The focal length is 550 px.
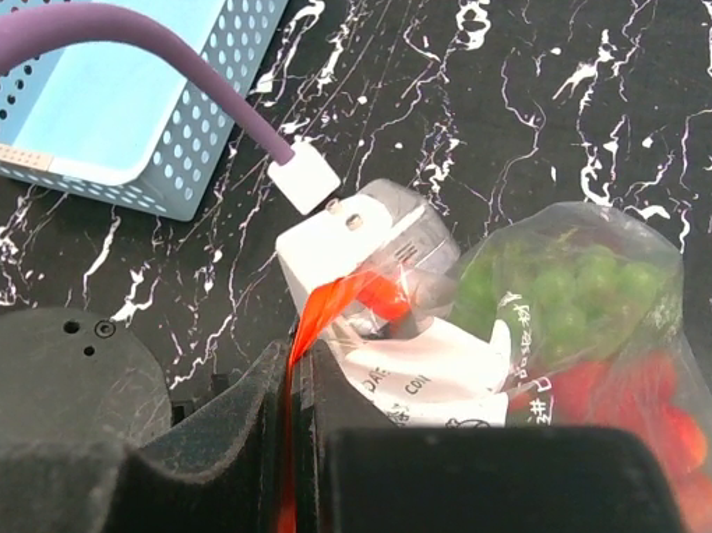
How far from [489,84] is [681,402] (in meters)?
0.233

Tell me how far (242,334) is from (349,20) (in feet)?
0.842

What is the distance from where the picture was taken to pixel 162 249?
388 millimetres

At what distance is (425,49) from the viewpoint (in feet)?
1.342

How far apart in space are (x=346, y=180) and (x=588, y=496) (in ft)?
1.163

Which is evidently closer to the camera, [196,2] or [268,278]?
[268,278]

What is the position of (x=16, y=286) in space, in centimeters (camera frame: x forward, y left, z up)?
(40.0, 25.8, -1.5)

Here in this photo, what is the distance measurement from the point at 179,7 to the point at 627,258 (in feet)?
1.324

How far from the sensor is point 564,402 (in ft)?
1.012

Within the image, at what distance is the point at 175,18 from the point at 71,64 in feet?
0.326

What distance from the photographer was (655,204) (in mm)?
339

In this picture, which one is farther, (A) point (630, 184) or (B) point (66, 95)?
(B) point (66, 95)

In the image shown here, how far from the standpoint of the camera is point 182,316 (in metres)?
0.367

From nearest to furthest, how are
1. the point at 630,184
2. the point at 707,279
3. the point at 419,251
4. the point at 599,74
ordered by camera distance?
the point at 419,251 < the point at 707,279 < the point at 630,184 < the point at 599,74

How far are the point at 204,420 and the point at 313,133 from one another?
1.096 feet

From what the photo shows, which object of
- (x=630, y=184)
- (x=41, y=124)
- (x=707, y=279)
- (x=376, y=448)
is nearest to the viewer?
(x=376, y=448)

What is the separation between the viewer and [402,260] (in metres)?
0.178

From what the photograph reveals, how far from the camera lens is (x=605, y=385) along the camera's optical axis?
0.313 meters

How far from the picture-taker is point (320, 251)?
0.170 m

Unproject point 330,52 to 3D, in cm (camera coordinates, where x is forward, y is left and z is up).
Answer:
(42.4, 2.0, 16.3)

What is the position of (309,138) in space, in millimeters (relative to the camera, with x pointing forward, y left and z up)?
(399, 34, 92)

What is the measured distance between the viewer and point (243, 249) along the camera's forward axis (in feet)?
1.236

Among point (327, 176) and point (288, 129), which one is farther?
point (288, 129)
